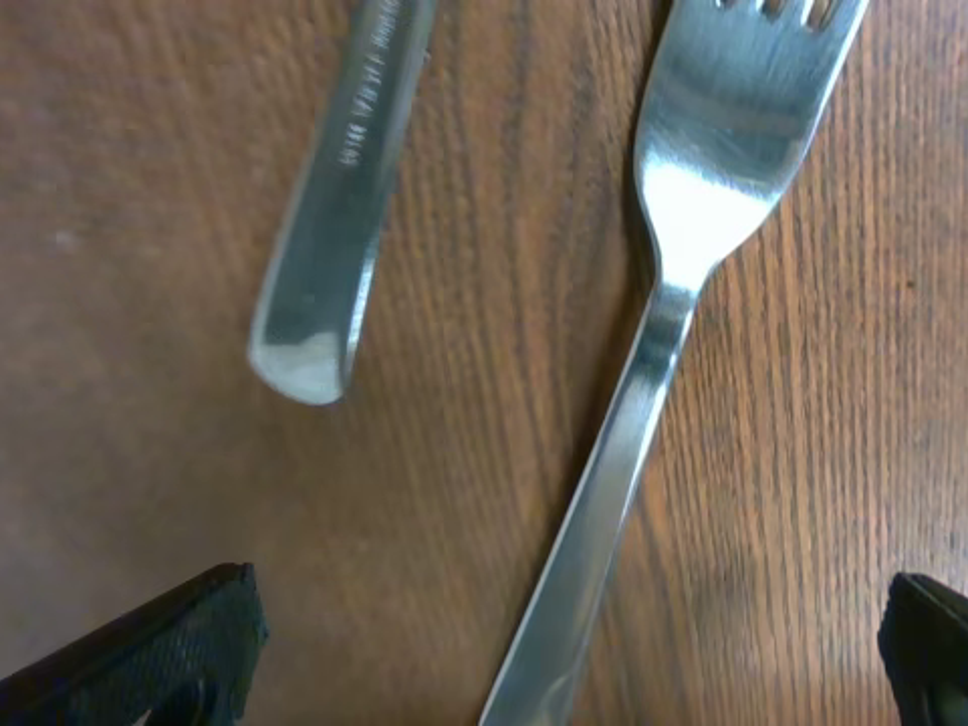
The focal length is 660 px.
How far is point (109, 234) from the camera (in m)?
0.12
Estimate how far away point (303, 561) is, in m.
0.14
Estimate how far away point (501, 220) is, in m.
0.11
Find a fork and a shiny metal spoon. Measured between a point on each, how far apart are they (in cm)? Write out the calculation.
Fork: pixel (749, 59), depth ≈ 9.6 cm
Shiny metal spoon: pixel (315, 293), depth ≈ 11.4 cm
Gap in the image plane ≈ 7.8 cm
Depth gap = 11.4 - 9.6 = 1.8 cm
Total distance = sqrt(gap in the image plane^2 + depth gap^2) = sqrt(7.8^2 + 1.8^2) = 8.0 cm
